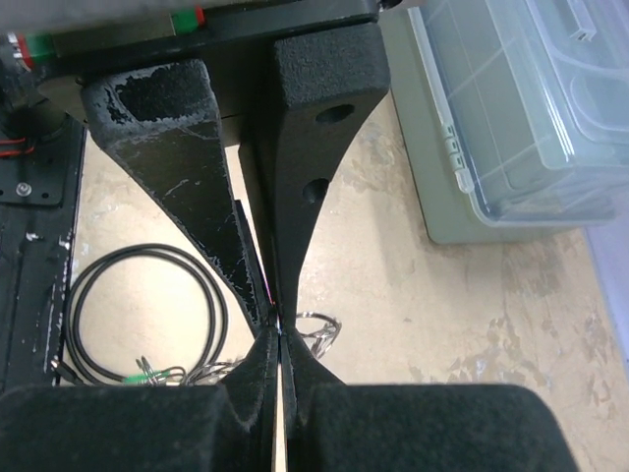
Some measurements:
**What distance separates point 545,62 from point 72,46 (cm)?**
46.2 centimeters.

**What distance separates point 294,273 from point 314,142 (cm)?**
5.7 centimeters.

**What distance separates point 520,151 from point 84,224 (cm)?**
44.0 centimeters.

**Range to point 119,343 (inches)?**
15.6 inches.

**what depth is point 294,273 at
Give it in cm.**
14.0 centimeters.

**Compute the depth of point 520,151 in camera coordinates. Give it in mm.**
425 millimeters.

